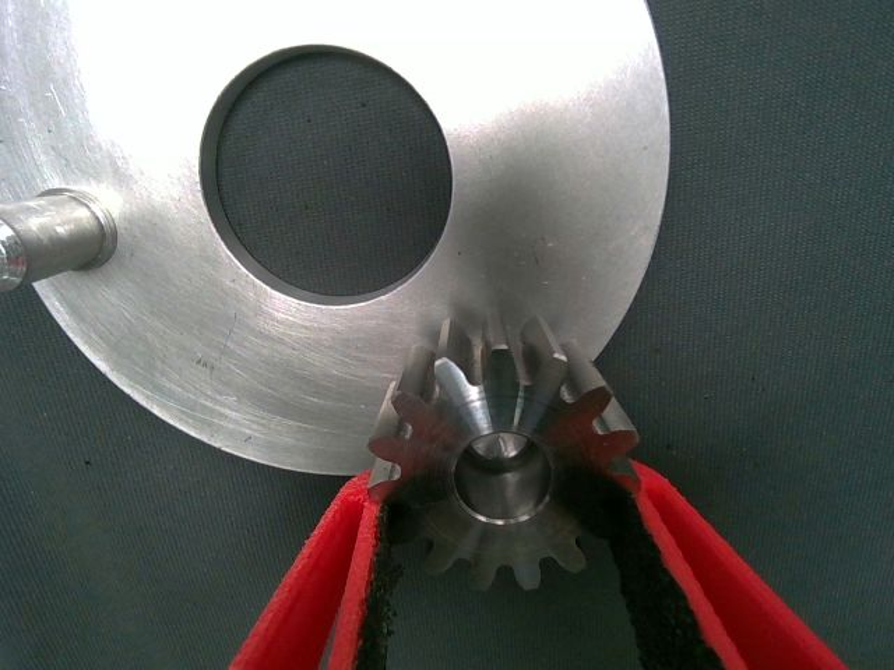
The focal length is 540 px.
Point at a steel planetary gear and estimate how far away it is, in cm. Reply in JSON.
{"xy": [485, 426], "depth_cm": 7.8}
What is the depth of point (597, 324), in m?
0.114
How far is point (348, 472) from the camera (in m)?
0.126
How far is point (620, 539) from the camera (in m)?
0.080
